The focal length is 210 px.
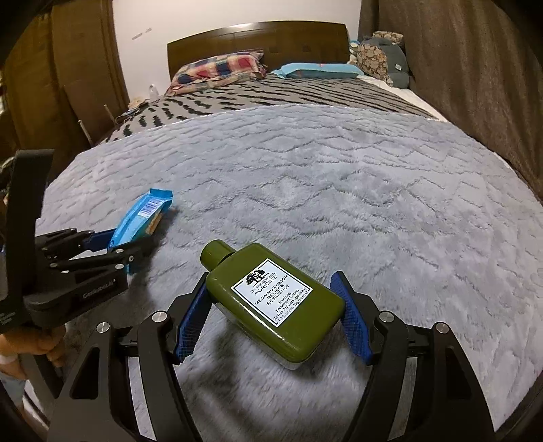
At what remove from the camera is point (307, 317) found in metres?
0.09

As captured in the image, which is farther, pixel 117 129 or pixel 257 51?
pixel 257 51

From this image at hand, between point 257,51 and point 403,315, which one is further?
point 257,51

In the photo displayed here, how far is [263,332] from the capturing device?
8.2cm

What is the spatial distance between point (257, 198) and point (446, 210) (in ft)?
0.75

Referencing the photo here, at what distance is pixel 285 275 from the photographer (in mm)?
101

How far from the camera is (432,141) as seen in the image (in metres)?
0.33

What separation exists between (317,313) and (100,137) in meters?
1.75

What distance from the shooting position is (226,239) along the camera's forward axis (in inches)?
7.19

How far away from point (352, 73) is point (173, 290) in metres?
1.48

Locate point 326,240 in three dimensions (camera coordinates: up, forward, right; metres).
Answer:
(-0.014, 0.167, 0.045)

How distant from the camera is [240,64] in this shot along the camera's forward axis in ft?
3.32

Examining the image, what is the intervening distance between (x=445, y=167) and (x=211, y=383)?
418mm

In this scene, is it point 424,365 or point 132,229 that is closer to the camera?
point 424,365

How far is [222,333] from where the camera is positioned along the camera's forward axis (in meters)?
0.12

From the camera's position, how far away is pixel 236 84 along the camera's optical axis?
3.441 ft

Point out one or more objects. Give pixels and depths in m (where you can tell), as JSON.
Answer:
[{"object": "wooden wardrobe", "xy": [85, 68]}, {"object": "blue pillow", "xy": [316, 70], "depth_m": 1.008}, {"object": "brown curtain", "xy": [458, 68]}, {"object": "grey fluffy blanket", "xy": [339, 190], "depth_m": 0.215}, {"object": "dark wooden headboard", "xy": [258, 44], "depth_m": 1.160}, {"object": "checked pillow", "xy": [217, 71], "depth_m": 1.042}]

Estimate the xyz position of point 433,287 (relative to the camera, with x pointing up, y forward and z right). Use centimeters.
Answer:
(-4.9, 12.0, 12.6)
